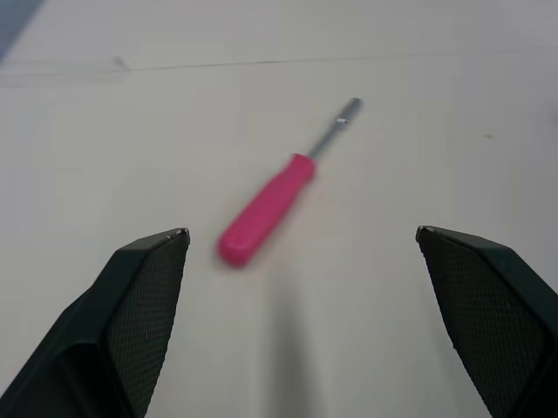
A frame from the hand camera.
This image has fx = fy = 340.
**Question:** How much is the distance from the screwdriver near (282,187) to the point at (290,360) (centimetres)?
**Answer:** 9.6 centimetres

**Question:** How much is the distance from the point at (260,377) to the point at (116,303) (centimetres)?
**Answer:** 11.6 centimetres

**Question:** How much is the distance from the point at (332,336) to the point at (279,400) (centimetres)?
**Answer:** 3.8 centimetres

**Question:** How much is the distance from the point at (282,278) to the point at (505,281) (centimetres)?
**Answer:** 13.2 centimetres

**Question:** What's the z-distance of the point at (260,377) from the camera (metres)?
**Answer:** 0.157 metres

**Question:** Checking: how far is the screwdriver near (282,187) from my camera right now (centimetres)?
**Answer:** 20.8 centimetres

